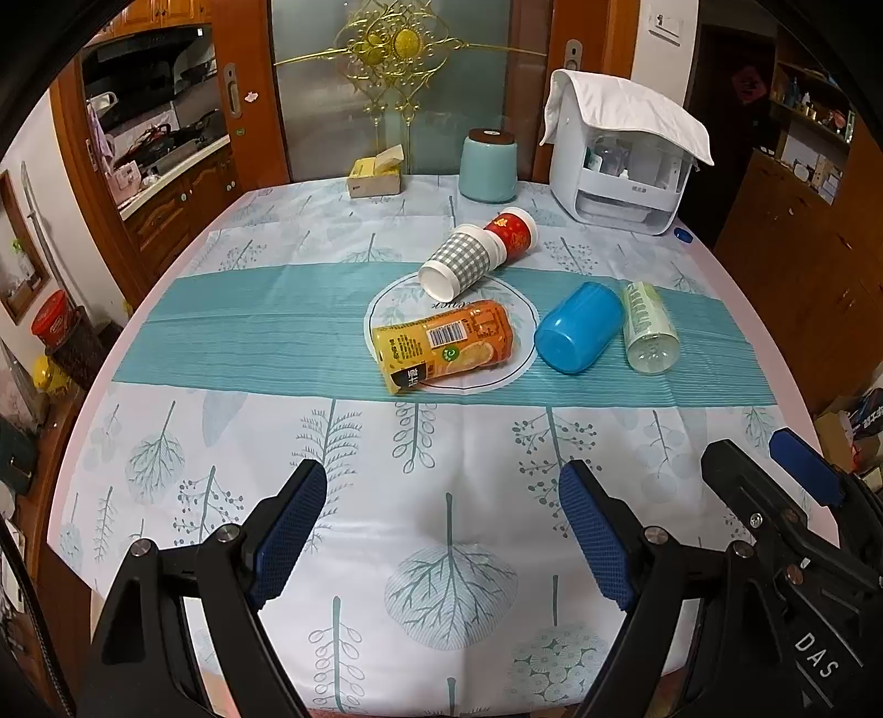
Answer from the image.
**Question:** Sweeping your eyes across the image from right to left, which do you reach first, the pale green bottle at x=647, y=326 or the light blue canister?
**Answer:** the pale green bottle

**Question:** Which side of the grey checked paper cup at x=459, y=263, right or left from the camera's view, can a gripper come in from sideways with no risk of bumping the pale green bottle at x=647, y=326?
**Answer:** left

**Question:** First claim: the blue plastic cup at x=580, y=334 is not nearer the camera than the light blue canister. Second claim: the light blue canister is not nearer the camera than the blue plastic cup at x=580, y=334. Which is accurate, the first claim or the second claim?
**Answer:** the second claim

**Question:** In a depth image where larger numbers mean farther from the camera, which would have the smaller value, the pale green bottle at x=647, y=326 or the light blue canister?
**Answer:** the pale green bottle

